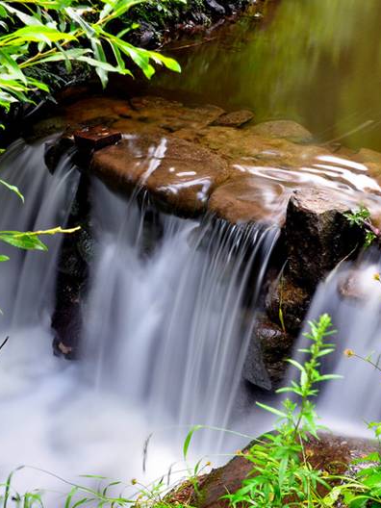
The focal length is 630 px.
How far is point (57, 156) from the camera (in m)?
5.430
